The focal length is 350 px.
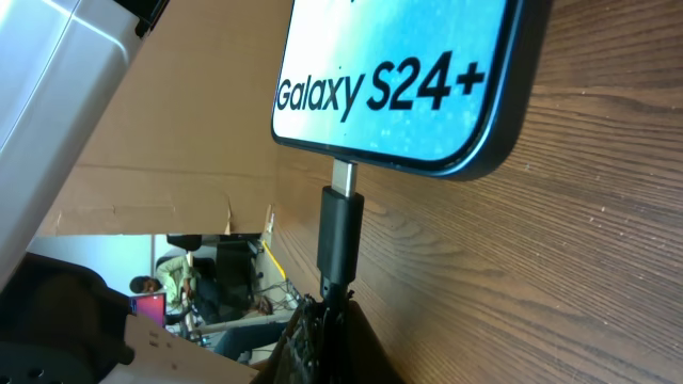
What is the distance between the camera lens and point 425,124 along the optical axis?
0.062m

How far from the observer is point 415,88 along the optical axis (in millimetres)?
64

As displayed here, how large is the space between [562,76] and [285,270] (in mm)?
675

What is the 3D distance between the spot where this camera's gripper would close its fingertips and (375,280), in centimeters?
41.3

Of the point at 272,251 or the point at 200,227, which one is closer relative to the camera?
the point at 200,227

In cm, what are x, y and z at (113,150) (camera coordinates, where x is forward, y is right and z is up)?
(70.6, -46.2, 8.1)

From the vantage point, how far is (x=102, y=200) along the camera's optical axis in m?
0.719

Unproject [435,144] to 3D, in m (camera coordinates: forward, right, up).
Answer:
(0.060, 0.017, 0.008)

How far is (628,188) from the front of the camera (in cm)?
23.4

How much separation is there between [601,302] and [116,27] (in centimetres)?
34.6

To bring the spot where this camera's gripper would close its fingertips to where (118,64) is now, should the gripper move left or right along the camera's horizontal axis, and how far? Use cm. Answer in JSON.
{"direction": "left", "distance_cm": 11.2}

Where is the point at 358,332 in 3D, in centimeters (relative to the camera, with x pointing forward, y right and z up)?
(7.1, 0.4, -2.9)

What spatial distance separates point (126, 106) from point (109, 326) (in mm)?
598

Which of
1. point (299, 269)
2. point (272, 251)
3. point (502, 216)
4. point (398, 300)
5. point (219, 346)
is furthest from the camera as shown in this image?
point (219, 346)

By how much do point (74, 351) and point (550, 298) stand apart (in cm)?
33.2

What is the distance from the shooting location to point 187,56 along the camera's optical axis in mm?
727

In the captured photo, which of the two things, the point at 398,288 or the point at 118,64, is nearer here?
the point at 118,64

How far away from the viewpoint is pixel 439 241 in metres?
0.386

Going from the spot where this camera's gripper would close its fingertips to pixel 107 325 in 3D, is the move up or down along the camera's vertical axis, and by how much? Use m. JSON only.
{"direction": "down", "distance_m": 0.058}

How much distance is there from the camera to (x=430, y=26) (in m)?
0.063

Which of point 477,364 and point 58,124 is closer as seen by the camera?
point 58,124

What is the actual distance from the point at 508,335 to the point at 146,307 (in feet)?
8.622

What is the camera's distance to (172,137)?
0.750 meters

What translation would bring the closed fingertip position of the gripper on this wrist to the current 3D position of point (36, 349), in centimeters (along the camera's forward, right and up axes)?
(9.2, -16.3, -5.2)

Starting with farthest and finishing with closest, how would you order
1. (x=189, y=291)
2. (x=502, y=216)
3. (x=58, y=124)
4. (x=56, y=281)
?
1. (x=189, y=291)
2. (x=502, y=216)
3. (x=56, y=281)
4. (x=58, y=124)

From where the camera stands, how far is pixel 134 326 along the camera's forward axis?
25.5 centimetres

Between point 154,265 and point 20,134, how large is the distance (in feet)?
12.645
